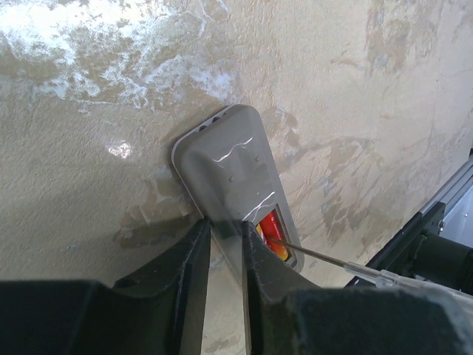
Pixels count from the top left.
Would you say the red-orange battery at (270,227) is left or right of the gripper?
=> right
